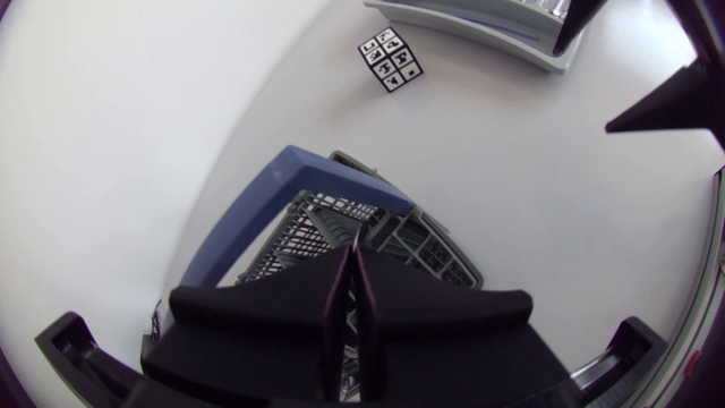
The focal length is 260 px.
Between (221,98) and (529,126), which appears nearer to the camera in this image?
(529,126)

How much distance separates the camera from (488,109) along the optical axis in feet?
0.861

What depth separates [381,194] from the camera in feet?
0.415

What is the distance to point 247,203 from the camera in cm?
9.3

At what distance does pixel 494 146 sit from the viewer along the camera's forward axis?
0.247m

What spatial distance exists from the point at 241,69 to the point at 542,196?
2.136ft

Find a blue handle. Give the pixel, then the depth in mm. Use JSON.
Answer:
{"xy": [283, 186], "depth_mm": 89}

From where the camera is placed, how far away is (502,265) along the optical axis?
0.680ft

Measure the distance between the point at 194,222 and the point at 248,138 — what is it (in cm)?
28.6

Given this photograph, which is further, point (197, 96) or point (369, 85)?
point (197, 96)

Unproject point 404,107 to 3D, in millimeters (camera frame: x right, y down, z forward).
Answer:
(72, -105, 331)

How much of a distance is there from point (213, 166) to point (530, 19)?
74.8cm

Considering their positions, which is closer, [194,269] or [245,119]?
[194,269]

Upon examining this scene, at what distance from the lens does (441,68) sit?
317mm

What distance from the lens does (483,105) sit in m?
0.267

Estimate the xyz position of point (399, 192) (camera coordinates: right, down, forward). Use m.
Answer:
(0.028, 0.004, 0.148)

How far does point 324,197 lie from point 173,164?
1.767 feet

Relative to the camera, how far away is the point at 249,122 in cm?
56.8
